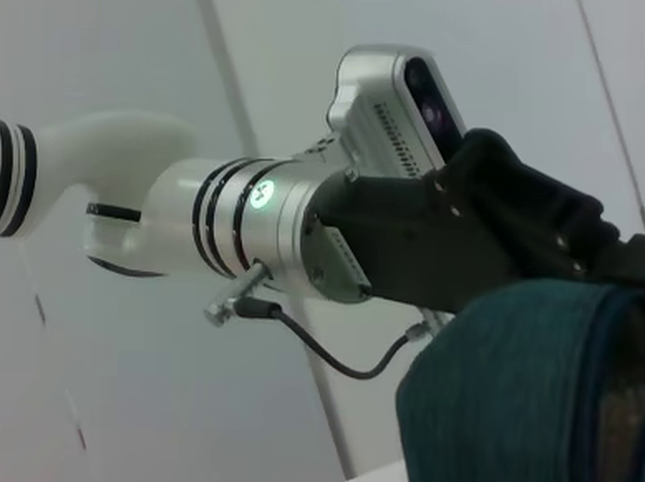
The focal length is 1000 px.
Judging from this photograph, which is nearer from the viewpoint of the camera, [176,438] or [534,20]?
[534,20]

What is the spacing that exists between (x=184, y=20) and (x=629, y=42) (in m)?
0.84

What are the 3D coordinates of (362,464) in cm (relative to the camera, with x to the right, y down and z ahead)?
(5.6, 31.8, 142.9)

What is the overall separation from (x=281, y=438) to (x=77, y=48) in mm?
620

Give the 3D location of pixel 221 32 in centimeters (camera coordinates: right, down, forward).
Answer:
(-14.1, -29.1, 139.6)

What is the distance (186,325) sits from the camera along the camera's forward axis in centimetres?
141.7

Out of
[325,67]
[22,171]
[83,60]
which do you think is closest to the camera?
[22,171]

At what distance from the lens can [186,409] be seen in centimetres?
141.9

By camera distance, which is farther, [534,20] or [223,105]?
[223,105]

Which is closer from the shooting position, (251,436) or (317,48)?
(317,48)

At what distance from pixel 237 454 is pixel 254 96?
1.669ft

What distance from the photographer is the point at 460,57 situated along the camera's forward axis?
0.87m

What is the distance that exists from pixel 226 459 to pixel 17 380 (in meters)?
0.31

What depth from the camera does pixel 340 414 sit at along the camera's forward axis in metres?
1.45

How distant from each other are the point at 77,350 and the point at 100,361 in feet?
0.12

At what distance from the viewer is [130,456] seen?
1.41m

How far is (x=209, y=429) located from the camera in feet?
4.68

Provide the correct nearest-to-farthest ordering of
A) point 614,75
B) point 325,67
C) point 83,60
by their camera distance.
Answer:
point 614,75
point 325,67
point 83,60

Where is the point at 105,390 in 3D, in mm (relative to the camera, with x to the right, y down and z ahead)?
(-304, 209, 1397)

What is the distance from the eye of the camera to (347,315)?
4.300ft

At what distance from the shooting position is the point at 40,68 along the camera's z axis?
1.37 metres

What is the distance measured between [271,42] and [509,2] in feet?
1.66

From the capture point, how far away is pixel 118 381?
4.595 ft
